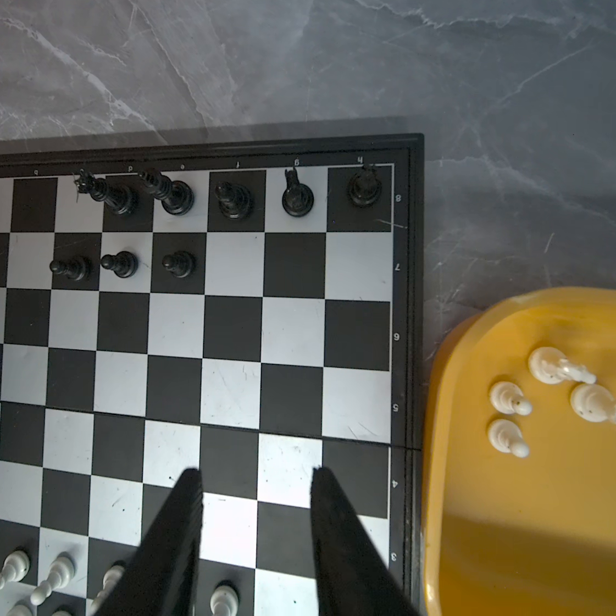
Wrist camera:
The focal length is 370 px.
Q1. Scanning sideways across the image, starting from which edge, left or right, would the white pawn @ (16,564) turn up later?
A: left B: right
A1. B

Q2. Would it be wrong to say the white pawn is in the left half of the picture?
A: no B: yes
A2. A

